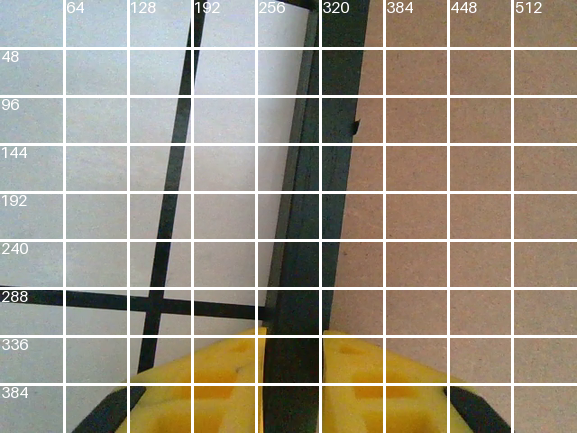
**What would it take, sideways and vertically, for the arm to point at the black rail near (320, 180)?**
Right 0.7 cm / up 3.9 cm

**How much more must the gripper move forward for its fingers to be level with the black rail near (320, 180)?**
About 2.1 cm

